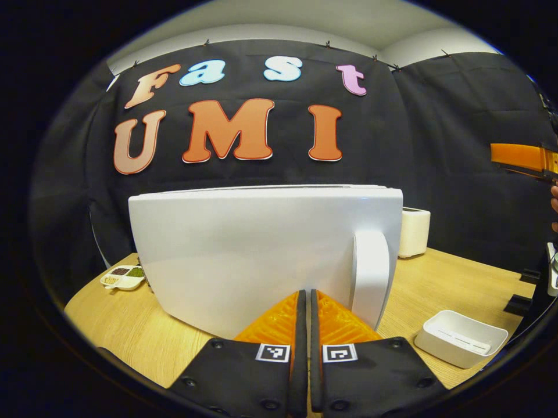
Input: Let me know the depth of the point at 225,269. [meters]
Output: 0.152
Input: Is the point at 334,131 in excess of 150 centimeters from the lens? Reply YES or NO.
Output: NO
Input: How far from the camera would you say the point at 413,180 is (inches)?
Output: 25.9
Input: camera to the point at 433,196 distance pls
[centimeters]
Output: 63.3
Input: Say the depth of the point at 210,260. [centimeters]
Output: 15.4
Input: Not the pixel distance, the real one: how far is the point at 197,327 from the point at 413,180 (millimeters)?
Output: 919
